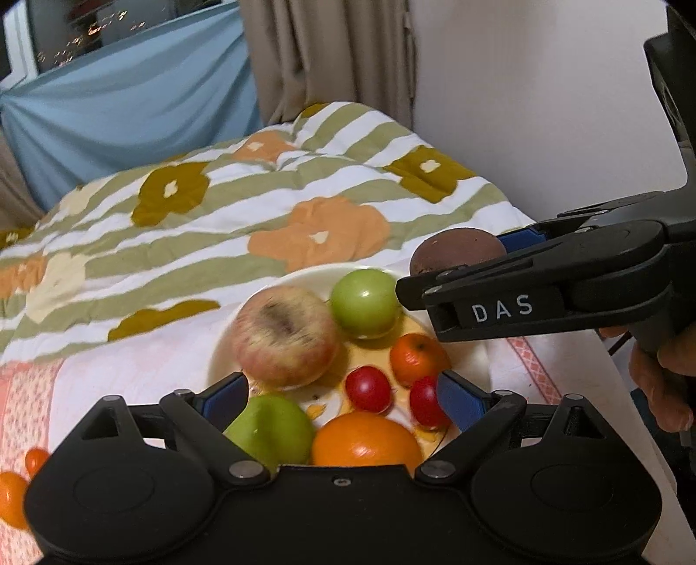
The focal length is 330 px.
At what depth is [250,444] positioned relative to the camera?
0.15m

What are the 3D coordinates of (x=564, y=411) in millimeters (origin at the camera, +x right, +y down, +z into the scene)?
(66, 38, 77)

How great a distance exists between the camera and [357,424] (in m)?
0.16

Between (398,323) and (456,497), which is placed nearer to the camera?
(456,497)

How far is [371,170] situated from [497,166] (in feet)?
1.58

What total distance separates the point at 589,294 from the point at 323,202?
67.8cm

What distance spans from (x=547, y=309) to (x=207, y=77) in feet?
4.68

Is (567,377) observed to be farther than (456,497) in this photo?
Yes

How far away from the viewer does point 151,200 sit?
76.3cm

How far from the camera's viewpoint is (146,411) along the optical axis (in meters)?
0.09

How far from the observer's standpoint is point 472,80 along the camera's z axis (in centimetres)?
86.8

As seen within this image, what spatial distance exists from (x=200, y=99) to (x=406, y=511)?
4.780 ft

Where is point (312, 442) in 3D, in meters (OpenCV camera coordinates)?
(-0.019, 0.089, 0.165)

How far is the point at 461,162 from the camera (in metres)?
1.11

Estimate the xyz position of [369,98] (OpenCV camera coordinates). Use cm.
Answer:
(9.1, -76.7, 119.7)

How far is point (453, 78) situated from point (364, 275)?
106.9 cm

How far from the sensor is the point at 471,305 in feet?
0.33

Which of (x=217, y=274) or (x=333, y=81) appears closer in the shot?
(x=217, y=274)

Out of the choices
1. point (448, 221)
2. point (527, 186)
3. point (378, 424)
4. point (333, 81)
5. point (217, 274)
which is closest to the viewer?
point (378, 424)

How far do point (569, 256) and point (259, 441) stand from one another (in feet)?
0.53

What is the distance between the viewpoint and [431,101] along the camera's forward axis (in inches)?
43.89

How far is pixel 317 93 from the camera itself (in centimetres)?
100.0

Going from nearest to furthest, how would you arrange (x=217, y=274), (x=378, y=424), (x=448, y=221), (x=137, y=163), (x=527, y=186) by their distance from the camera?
1. (x=378, y=424)
2. (x=217, y=274)
3. (x=448, y=221)
4. (x=527, y=186)
5. (x=137, y=163)
